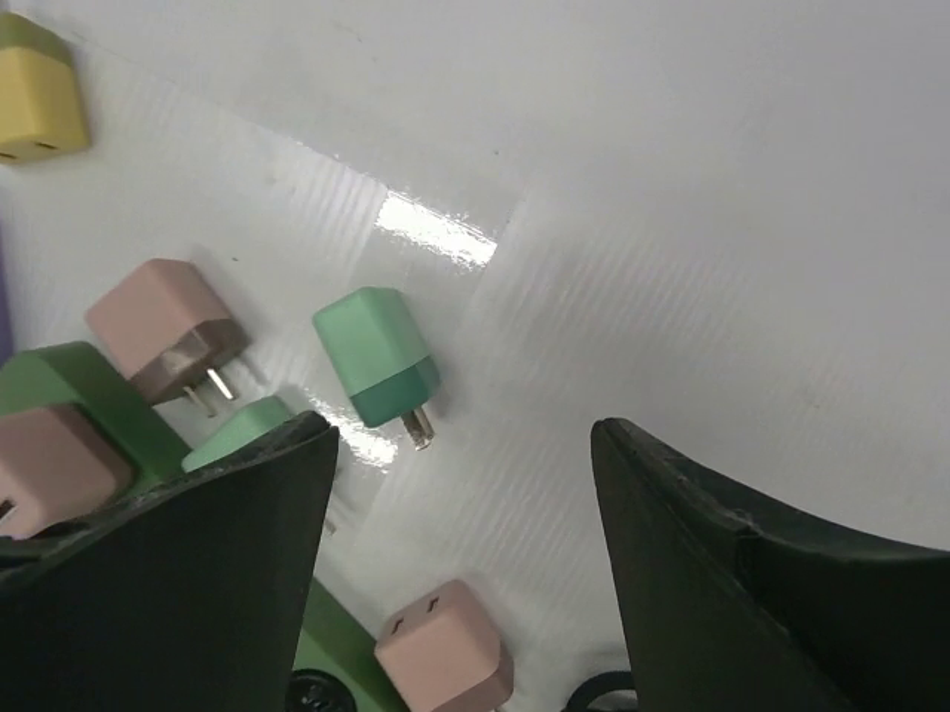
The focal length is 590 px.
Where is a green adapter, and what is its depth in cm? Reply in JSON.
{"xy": [371, 337], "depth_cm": 20.6}
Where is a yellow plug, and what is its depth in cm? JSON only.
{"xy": [40, 104], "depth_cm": 21.9}
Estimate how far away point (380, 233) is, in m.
0.242
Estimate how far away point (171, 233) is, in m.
0.247
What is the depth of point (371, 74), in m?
0.235
